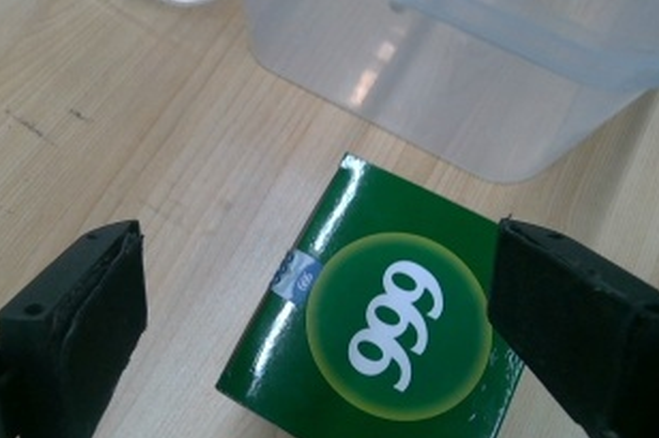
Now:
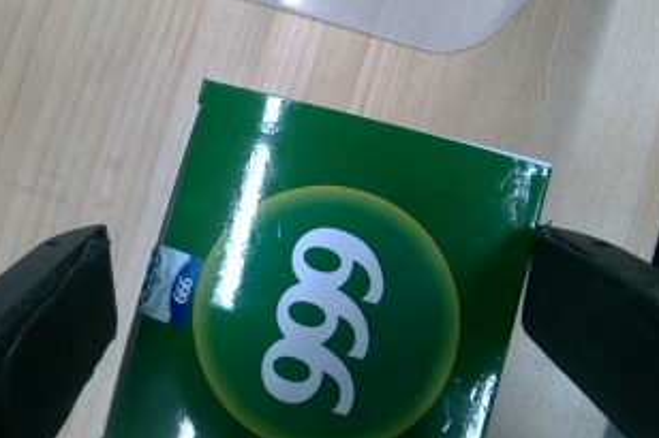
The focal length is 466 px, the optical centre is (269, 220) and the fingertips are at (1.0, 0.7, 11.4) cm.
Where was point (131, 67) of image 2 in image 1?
[255, 139]
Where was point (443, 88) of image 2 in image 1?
[488, 207]
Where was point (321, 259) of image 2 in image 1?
[403, 281]
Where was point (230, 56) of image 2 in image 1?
[331, 149]
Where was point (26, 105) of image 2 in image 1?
[170, 148]
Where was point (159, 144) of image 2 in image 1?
[264, 198]
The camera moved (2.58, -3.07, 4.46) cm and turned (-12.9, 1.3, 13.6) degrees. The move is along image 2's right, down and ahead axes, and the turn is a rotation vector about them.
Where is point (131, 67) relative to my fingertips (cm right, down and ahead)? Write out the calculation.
Match in image 1: (255, 139)
Lens distortion: small
Corrected for the turn = (255, 139) rotated by (12.9, -1.3, -13.6) degrees = (210, 33)
Parallax in x = 210 - 131 = 79 px
Pixels from centre = 210 - 269 = -59 px
Depth = (focal length * move right - pixels from centre * move ahead) / parallax = (466 * 2.58 - (-59) * 4.46) / 79 = (1202.28 - (-263.14)) / 79 = 1465.42 / 79 = 18.5 cm
Right of the camera = (x - centre x) * depth / focal length = (131 - 269) * 18.5 / 466 = -5.5 cm
Down from the camera = (y - centre y) * depth / focal length = (67 - 220) * 18.5 / 466 = -6.1 cm
From the fingertips = (right, down, depth) - fingertips = (-5.5, -6.1, 18.5) - (1.0, 0.7, 11.4) = (-6.5, -6.8, 7.1) cm
Between the fingers? no
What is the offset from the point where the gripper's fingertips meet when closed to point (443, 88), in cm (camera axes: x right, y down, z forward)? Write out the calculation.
Match in image 1: (488, 207)
Lens distortion: small
Corrected for the turn = (488, 207) rotated by (12.9, -1.3, -13.6) degrees = (463, 49)
Parallax in y = 49 - 88 = -39 px
Pixels from centre = 49 - 220 = -171 px
Depth = (focal length * move down - pixels from centre * move ahead) / parallax = (466 * (-3.07) - (-171) * 4.46) / (-39) = (-1430.62 - (-762.66)) / (-39) = -667.96 / (-39) = 17.1 cm
Right of the camera = (x - centre x) * depth / focal length = (443 - 269) * 17.1 / 466 = 6.4 cm
Down from the camera = (y - centre y) * depth / focal length = (88 - 220) * 17.1 / 466 = -4.8 cm
From the fingertips = (right, down, depth) - fingertips = (6.4, -4.8, 17.1) - (1.0, 0.7, 11.4) = (5.4, -5.5, 5.7) cm
Between the fingers? no
